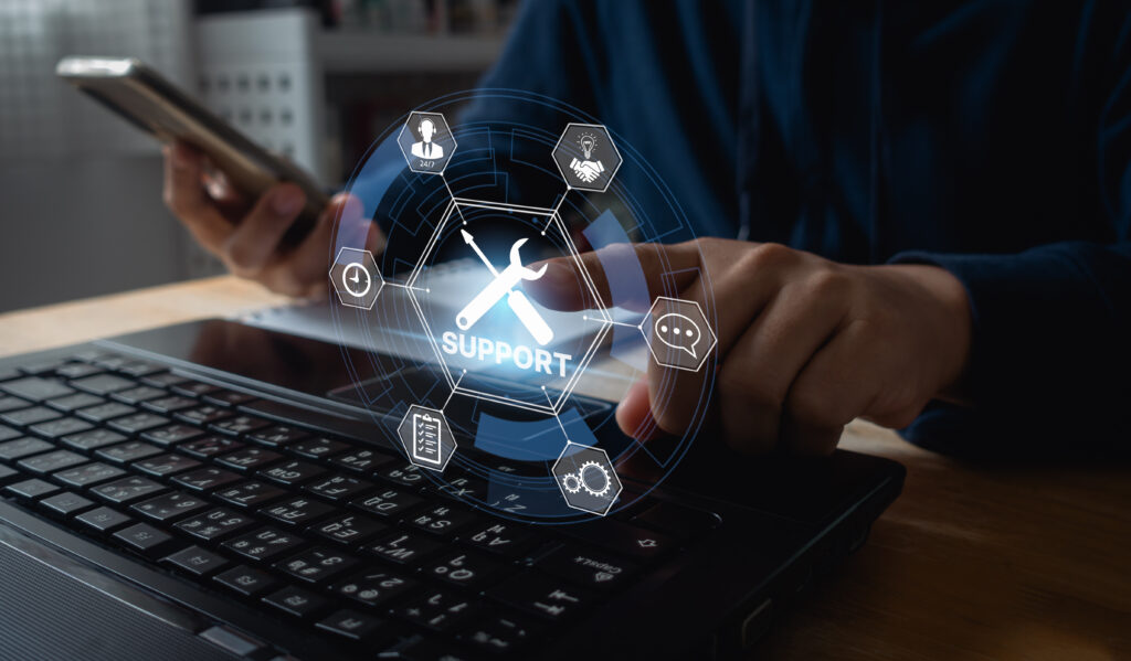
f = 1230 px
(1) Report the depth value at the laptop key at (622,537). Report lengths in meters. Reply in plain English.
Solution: Looking through the camera, the laptop key at (622,537) is about 0.313 meters away.
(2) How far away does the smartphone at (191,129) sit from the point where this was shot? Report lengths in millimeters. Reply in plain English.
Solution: From the viewpoint of this photo, the smartphone at (191,129) is 579 millimeters away.
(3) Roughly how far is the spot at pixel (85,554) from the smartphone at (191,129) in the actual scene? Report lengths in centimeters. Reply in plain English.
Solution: Going straight from the spot at pixel (85,554) to the smartphone at (191,129) covers 30.8 centimeters.
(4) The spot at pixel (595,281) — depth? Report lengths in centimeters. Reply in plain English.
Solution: The spot at pixel (595,281) has a depth from the camera of 32.0 centimeters.
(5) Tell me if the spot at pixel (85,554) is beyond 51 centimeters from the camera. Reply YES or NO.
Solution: NO
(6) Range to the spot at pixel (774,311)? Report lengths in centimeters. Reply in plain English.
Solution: The camera sees the spot at pixel (774,311) at a depth of 35.0 centimeters.
